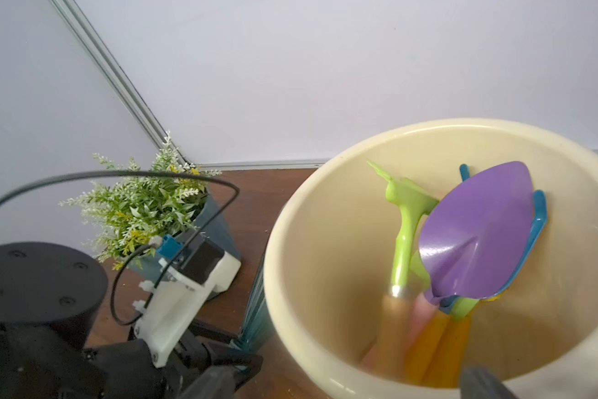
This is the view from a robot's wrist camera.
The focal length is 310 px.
* **the potted plant depth (from camera):** 357 mm.
* **distance from camera to the purple trowel:** 231 mm.
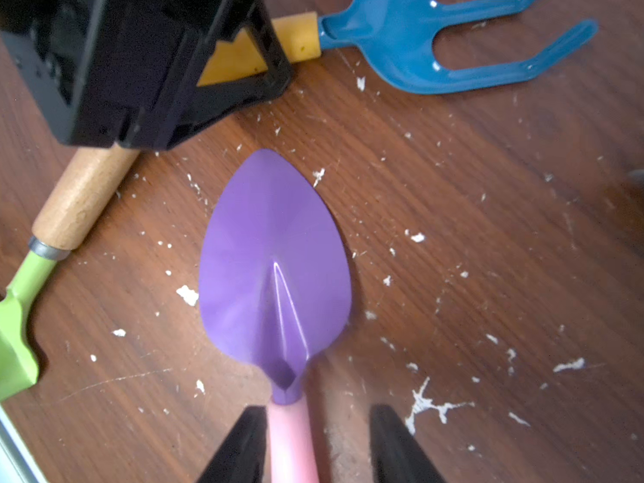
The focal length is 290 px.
* **the purple trowel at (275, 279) depth (from camera):** 148 mm.
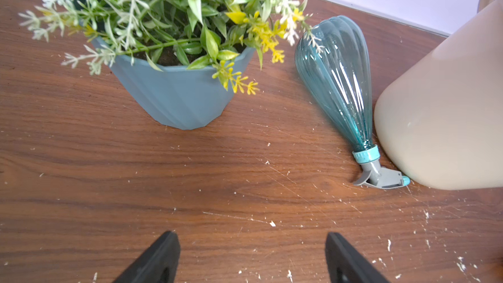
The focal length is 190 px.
* **the plant depth (from camera):** 95 mm.
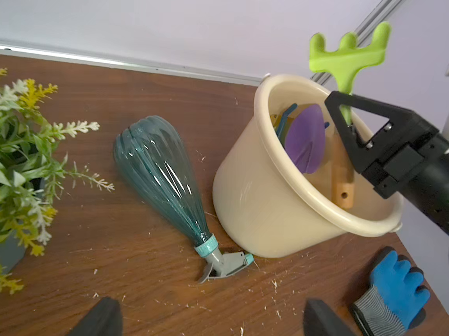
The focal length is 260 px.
* **the purple plastic trowel depth (from camera):** 374 mm.
